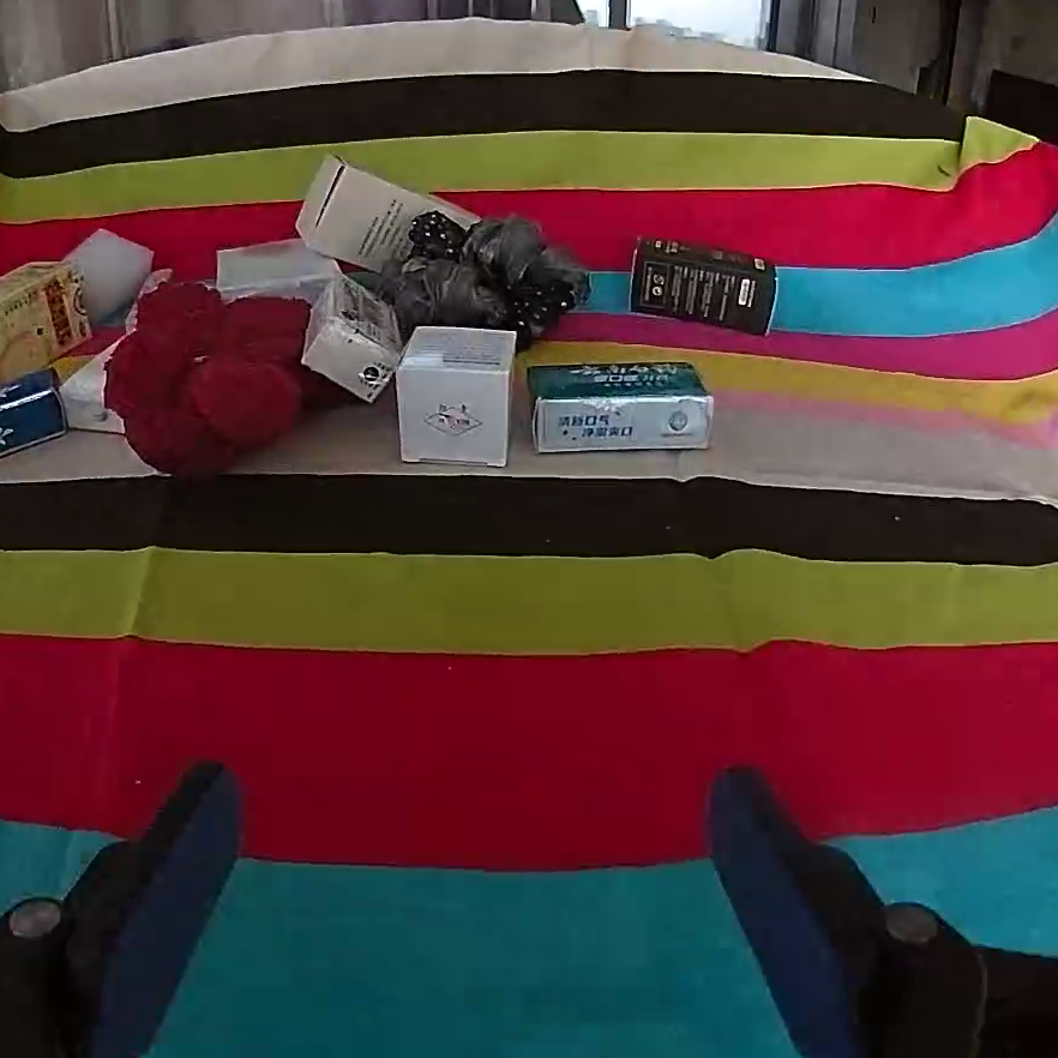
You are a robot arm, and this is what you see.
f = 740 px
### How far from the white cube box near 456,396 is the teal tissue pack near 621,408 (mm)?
63 millimeters.

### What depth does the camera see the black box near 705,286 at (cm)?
38.0 centimeters.

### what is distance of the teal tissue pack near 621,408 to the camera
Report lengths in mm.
271 millimeters.

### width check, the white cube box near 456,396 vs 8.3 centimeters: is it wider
Nope.

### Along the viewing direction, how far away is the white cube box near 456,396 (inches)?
10.2 inches.

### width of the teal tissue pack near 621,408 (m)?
0.034 meters.

